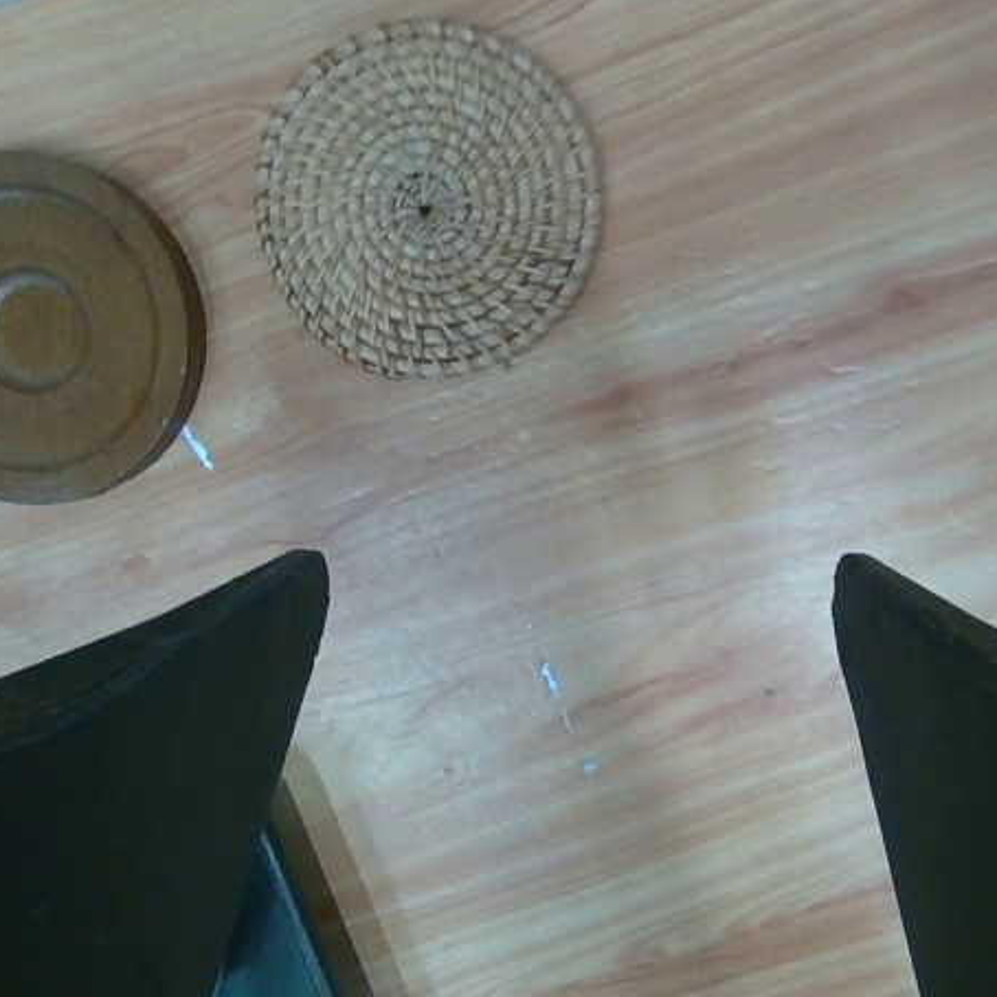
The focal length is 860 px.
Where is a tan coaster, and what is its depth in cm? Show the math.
Location: (60, 315)
Edge pixels: (60, 161), (60, 499)
Apparent size = 499 - 161 = 338 px
Real size: about 10.5 cm
Depth = focal length * real size / apparent size = 860 * 10.5 / 338 = 26.7 cm
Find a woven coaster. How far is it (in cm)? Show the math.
Location: (431, 163)
Edge pixels: (429, 23), (429, 376)
Apparent size = 376 - 23 = 353 px
Real size: about 10.5 cm
Depth = focal length * real size / apparent size = 860 * 10.5 / 353 = 25.6 cm
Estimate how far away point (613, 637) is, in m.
0.278
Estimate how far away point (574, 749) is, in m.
0.283
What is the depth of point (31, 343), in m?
0.268
